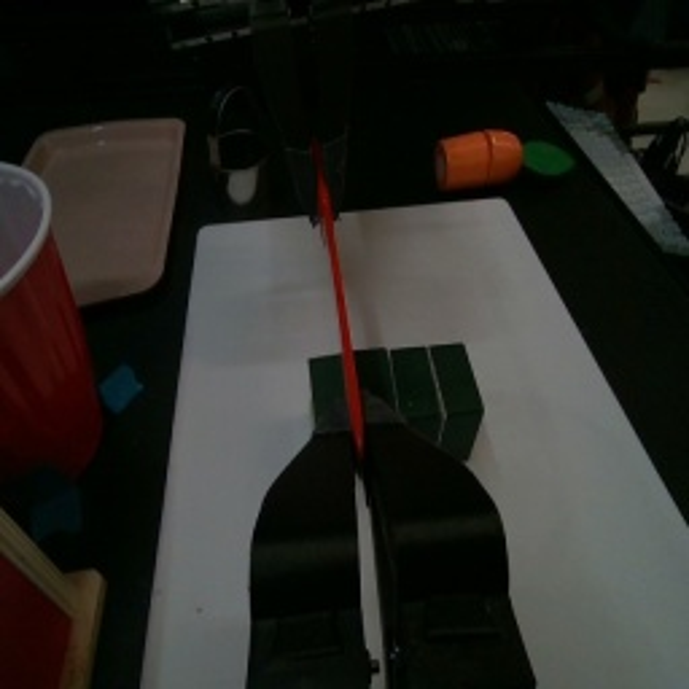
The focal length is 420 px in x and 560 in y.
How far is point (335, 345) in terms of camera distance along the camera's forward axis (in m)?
0.273

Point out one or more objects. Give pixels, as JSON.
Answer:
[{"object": "red cup", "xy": [30, 297]}, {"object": "roll", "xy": [405, 396]}, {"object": "blade", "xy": [335, 270]}]
